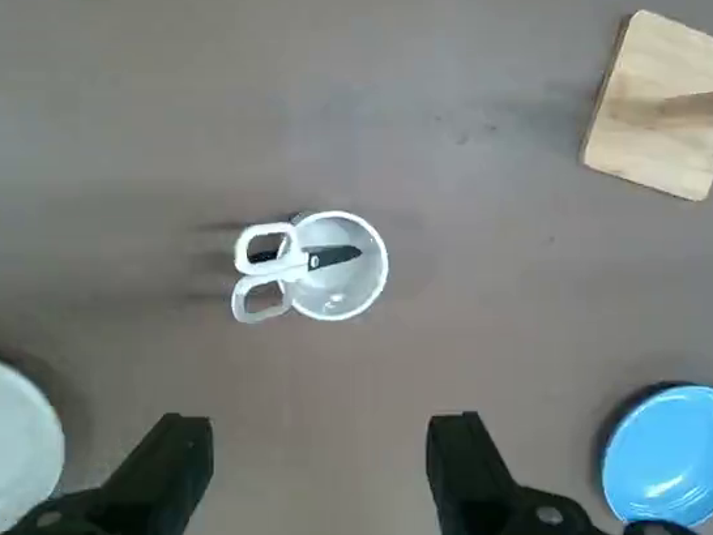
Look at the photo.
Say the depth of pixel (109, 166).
Its depth is about 46.7 centimetres.
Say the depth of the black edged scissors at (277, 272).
Its depth is about 40.2 centimetres.
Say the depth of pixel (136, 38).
Its depth is about 44.8 centimetres.
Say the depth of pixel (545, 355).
Its depth is about 57.6 centimetres.
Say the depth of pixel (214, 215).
Its depth is about 49.1 centimetres.
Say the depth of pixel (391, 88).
Its depth is about 49.0 centimetres.
